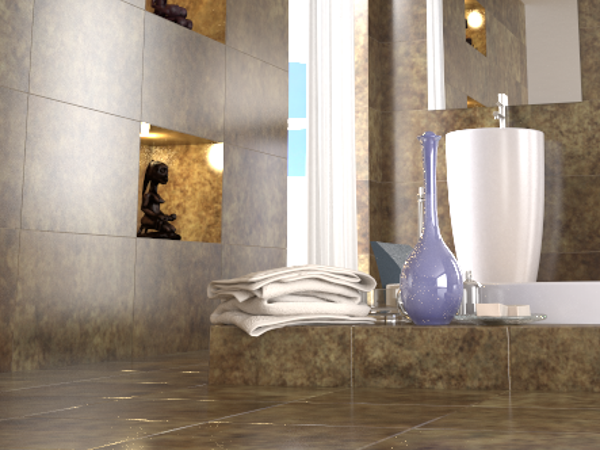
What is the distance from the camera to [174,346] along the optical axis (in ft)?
12.8

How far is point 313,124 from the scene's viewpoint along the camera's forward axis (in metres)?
4.91

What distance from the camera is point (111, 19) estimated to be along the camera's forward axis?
354 centimetres

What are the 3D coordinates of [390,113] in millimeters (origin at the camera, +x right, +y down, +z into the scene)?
(457, -562, 5897)

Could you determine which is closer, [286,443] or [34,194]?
[286,443]

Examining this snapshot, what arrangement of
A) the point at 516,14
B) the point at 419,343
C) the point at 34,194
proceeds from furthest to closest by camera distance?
the point at 516,14 → the point at 34,194 → the point at 419,343

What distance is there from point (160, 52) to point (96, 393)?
1631mm

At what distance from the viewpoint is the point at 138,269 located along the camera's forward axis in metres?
3.70

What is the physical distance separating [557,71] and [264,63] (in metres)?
1.71

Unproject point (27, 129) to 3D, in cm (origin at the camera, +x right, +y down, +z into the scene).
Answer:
(-72, -26, 316)

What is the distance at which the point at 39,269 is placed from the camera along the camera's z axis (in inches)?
127

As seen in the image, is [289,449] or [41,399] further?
[41,399]

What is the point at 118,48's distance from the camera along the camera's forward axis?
11.7 feet

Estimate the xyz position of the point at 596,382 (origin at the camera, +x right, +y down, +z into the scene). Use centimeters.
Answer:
(58, 30, 233)

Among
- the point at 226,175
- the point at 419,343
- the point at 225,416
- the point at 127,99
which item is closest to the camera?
the point at 225,416

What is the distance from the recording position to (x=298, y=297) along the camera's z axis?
263cm

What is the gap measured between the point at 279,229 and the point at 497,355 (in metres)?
2.36

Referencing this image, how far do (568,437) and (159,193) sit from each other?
9.37ft

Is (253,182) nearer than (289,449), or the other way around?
(289,449)

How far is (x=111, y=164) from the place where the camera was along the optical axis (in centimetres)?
355

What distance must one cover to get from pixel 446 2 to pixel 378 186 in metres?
0.99

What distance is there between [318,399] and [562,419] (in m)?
0.55

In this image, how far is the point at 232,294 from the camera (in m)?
2.61
